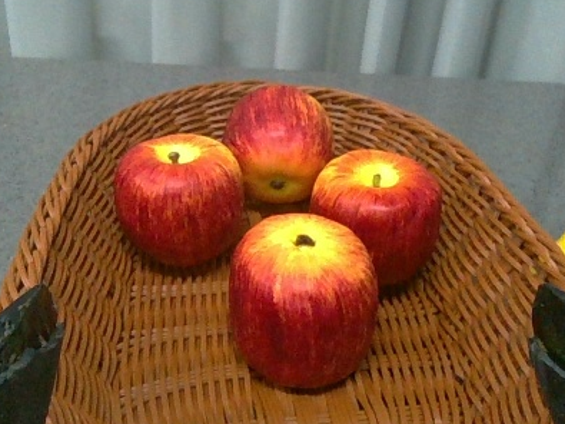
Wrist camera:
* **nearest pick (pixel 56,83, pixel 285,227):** pixel 285,227
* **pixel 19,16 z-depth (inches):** 23.6
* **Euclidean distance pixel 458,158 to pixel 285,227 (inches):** 5.4
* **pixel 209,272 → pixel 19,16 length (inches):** 17.7
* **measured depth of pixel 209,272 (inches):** 12.7
